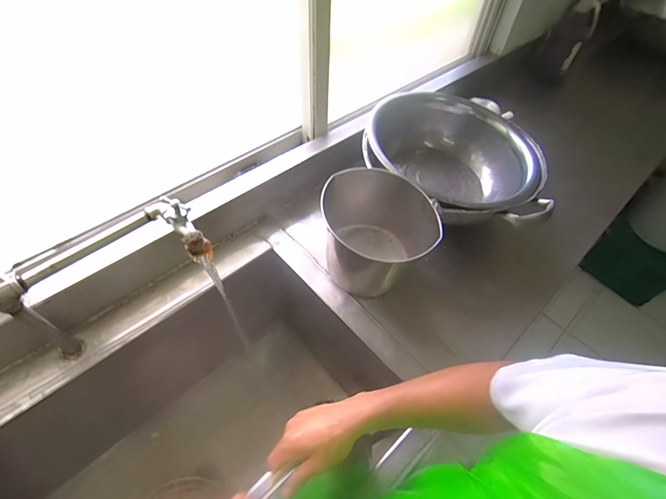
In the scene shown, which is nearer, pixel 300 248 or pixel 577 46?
pixel 300 248

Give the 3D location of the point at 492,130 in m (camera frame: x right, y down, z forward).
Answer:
(0.418, -0.311, 0.917)

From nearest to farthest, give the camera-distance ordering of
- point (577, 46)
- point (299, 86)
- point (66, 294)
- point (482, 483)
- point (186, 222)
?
point (482, 483) → point (186, 222) → point (66, 294) → point (299, 86) → point (577, 46)

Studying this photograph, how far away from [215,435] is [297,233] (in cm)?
57.9

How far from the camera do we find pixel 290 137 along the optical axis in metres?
0.97

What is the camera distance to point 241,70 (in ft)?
2.98

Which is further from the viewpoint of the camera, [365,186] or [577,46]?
[577,46]

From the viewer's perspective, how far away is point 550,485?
0.22m

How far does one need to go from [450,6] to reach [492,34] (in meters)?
0.18

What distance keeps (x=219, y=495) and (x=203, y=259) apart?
0.63 meters

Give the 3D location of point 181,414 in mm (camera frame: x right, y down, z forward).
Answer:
(-400, 439, 930)

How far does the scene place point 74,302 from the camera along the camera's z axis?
0.67m

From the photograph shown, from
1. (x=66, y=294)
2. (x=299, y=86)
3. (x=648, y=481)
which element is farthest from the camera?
(x=299, y=86)

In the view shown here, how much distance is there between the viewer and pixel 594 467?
0.21 meters

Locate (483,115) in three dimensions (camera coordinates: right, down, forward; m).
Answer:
(0.395, -0.352, 0.921)

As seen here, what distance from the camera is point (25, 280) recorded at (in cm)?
51.3

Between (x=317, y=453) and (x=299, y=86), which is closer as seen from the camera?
(x=317, y=453)

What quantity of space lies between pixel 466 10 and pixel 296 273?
0.99 m

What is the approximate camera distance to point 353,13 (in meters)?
1.38

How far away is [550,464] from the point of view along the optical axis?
0.760 ft

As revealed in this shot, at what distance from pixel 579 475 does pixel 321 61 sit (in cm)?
80.1

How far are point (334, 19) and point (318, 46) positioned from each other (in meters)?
0.86

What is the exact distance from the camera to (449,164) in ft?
3.25
